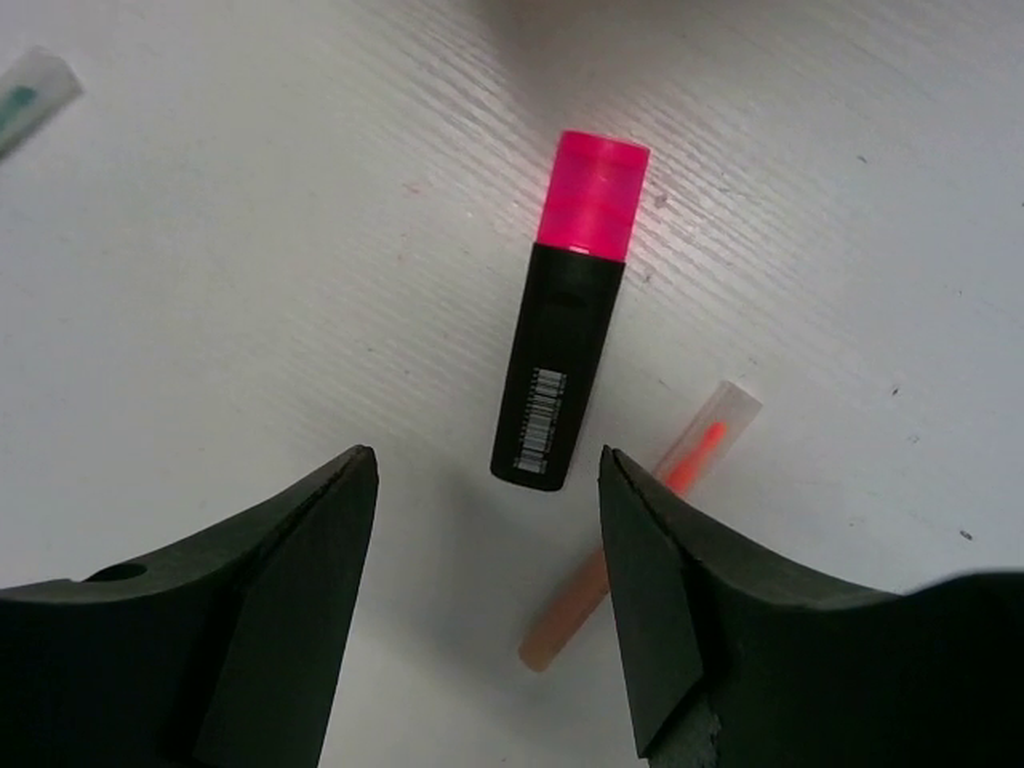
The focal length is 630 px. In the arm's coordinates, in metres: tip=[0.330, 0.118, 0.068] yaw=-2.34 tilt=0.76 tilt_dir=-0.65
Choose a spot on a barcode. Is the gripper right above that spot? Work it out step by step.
Barcode: pixel (549, 384)
Where the gripper would land: (508, 429)
Offset right in the image ≈ 0.012 m
Offset up in the image ≈ 0.015 m
Image right, in the arm's axes = (cos(yaw), sin(yaw)) = (cos(-2.34), sin(-2.34)) = (-0.696, -0.718)
Image up, in the arm's axes = (-sin(yaw), cos(yaw)) = (0.718, -0.696)
Move = offset right * image right + offset up * image up = 0.012 * (-0.696, -0.718) + 0.015 * (0.718, -0.696) = (0.002, -0.019) m
Target = tip + move = (0.330, 0.118) + (0.002, -0.019) = (0.332, 0.099) m
Length of the move = sqrt(0.002^2 + (-0.019)^2) = 0.019 m
Lined up (within 0.02 m)? 0.019 < 0.02, so yes
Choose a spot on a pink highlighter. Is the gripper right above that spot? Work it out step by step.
Pink highlighter: pixel (578, 260)
Where the gripper would land: (508, 429)
Offset right in the image ≈ 0.020 m
Offset up in the image ≈ 0.050 m
Image right, in the arm's axes = (cos(yaw), sin(yaw)) = (cos(-2.34), sin(-2.34)) = (-0.696, -0.718)
Image up, in the arm's axes = (-sin(yaw), cos(yaw)) = (0.718, -0.696)
Move = offset right * image right + offset up * image up = 0.020 * (-0.696, -0.718) + 0.050 * (0.718, -0.696) = (0.022, -0.049) m
Target = tip + move = (0.330, 0.118) + (0.022, -0.049) = (0.352, 0.069) m
Length of the move = sqrt(0.022^2 + (-0.049)^2) = 0.054 m
Lined up (within 0.02 m)? 0.054 >= 0.02, so no
